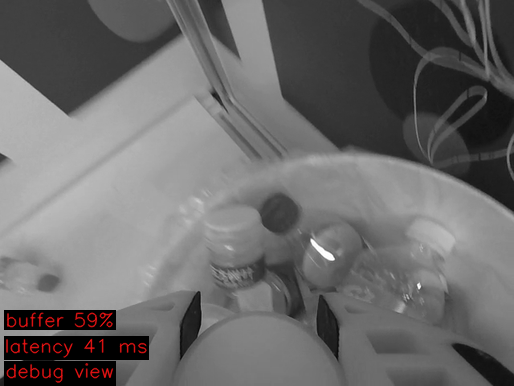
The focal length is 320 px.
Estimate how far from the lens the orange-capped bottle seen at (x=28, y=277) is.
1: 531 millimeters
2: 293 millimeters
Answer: 1
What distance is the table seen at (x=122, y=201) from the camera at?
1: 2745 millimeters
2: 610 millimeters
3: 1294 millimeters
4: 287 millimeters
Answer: 2
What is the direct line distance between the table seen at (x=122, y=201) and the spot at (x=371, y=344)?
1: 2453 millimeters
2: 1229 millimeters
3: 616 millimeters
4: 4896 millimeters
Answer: 3
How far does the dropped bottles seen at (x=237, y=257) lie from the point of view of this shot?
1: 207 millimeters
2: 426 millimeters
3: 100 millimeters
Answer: 1
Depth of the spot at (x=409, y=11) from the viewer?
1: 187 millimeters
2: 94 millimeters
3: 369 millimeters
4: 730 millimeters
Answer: 1
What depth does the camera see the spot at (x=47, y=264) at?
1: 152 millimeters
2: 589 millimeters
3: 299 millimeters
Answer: 2
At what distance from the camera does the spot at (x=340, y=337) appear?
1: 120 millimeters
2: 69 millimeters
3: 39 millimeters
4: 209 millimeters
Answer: 2
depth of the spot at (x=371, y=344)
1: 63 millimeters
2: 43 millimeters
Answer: 1
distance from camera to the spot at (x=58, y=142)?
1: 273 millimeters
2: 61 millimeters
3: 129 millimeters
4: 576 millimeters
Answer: 4
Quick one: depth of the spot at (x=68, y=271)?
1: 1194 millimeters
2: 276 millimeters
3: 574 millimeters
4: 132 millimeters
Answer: 3
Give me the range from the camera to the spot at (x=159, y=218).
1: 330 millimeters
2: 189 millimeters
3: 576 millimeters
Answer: 3
